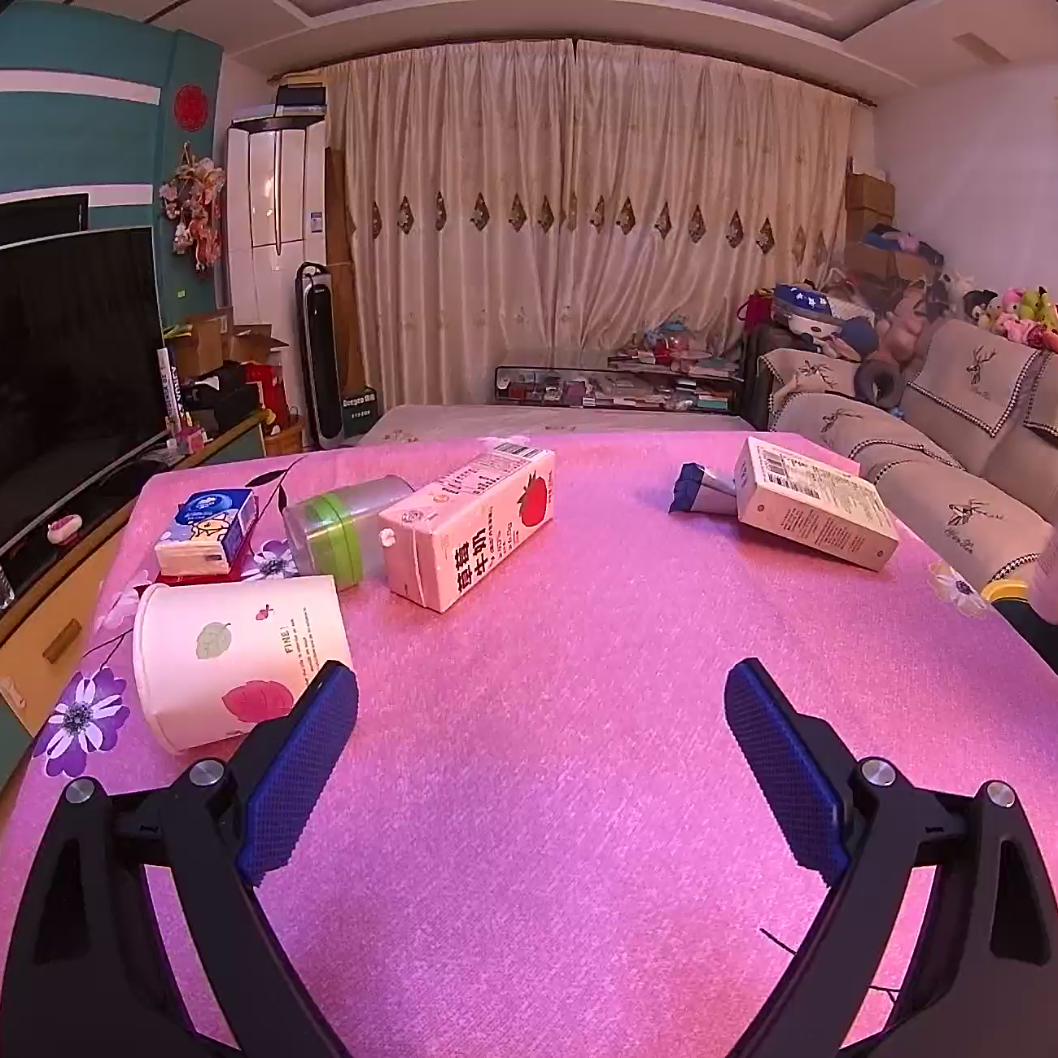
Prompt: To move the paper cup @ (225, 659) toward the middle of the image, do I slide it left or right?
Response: Right.

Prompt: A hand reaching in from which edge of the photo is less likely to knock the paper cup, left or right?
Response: Right.

